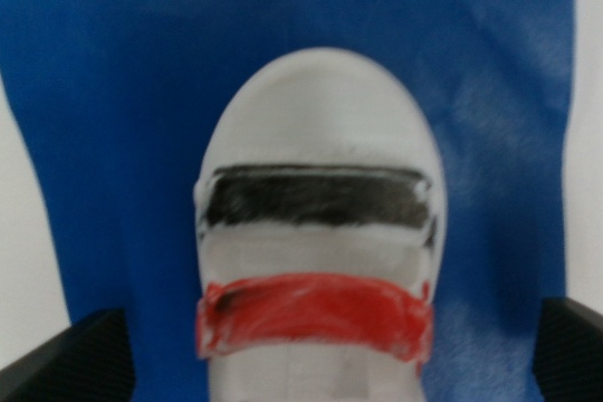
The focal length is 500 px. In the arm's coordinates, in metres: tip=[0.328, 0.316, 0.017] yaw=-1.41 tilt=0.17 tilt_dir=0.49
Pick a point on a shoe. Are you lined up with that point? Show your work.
Shoe: pixel (318, 257)
Spot straight below the gripper: (352, 334)
Gap right in the image ≈ -0.008 m
Gap up in the image ≈ 0.022 m
Image right, in the arm's axes = (cos(yaw), sin(yaw)) = (cos(-1.41), sin(-1.41)) = (0.160, -0.987)
Image up, in the arm's axes = (-sin(yaw), cos(yaw)) = (0.987, 0.160)
Move = gap right · image right + gap up · image up = -0.008 · (0.160, -0.987) + 0.022 · (0.987, 0.160) = (0.020, 0.011) m
Target = tip + move = (0.328, 0.316) + (0.020, 0.011) = (0.348, 0.327) m
Distance to move = √(0.020² + 0.011²) = 0.023 m
Lined up (within 0.02 m)? 0.023 ≥ 0.02, so no
